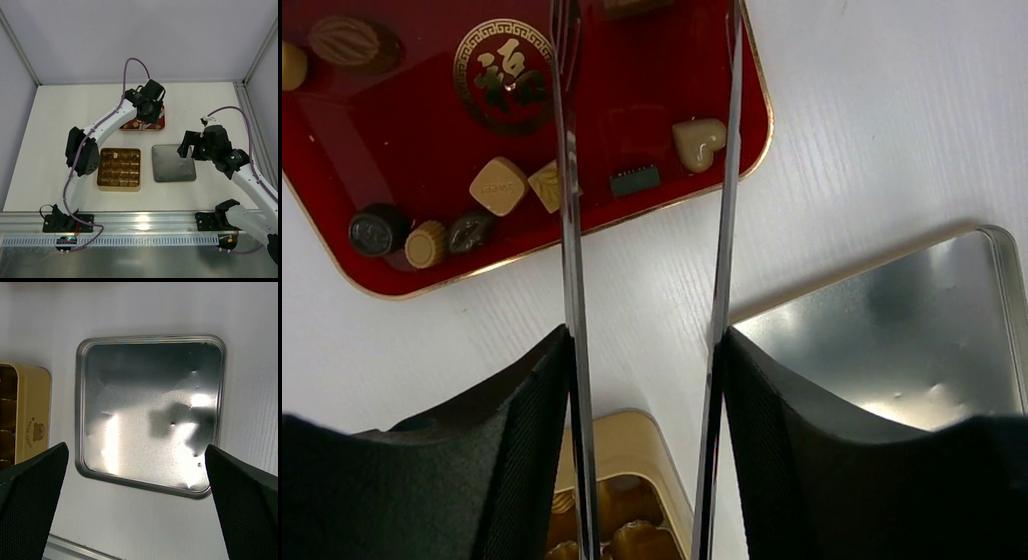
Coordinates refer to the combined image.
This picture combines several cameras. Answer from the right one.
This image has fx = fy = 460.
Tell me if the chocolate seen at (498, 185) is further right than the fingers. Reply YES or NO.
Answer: NO
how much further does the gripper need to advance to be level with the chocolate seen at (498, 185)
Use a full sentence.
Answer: Counting only the direction the gripper points, the chocolate seen at (498, 185) is ahead of the jaw tips by 11.0 centimetres.
